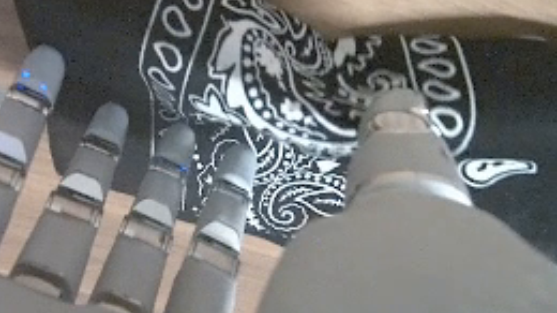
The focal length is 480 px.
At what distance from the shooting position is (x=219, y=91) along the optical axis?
0.159 meters

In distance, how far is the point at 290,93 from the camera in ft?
0.537

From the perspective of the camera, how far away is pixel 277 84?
0.162 meters

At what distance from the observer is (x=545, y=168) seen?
0.572 ft

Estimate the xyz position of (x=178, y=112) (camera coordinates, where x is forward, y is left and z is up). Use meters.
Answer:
(0.160, 0.034, 0.014)

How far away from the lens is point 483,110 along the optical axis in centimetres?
16.7

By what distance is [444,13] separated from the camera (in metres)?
0.188

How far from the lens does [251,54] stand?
161 mm

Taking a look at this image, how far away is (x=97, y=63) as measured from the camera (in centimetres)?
14.7

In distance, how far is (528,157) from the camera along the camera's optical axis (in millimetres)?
172
